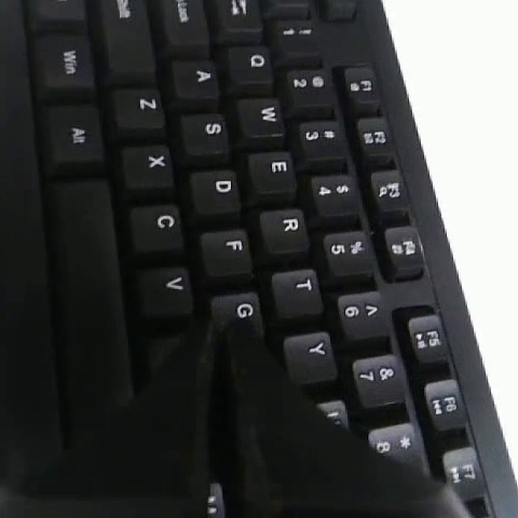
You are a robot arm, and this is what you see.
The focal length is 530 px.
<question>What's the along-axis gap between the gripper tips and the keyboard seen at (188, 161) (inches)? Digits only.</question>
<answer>2</answer>
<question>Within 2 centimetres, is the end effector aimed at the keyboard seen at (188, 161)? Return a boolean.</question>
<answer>false</answer>
